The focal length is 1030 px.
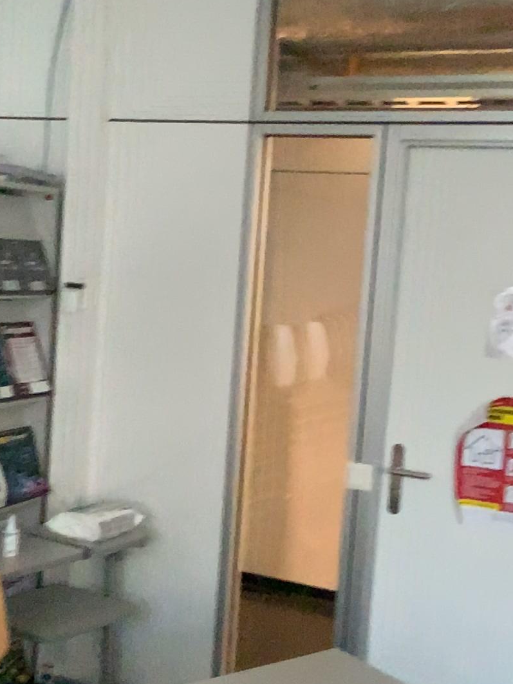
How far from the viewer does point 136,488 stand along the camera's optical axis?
3.68 meters

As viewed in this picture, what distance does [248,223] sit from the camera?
3.48 m

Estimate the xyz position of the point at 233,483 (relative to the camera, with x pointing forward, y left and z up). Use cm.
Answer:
(357, 8, -49)

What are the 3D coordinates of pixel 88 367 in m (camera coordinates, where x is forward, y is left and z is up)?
(3.72, 0.61, -0.09)

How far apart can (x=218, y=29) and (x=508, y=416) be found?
1.60 meters

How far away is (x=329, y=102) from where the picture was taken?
383cm

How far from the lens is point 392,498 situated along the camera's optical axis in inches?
130

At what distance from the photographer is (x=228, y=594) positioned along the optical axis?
360 centimetres

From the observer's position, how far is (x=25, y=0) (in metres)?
3.80

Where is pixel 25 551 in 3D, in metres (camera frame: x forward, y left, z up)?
(3.25, 0.73, -0.66)

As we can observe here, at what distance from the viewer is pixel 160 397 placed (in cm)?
363

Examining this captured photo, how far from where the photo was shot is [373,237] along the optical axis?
3297mm

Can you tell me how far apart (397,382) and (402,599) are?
70 cm

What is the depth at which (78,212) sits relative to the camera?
3.70m
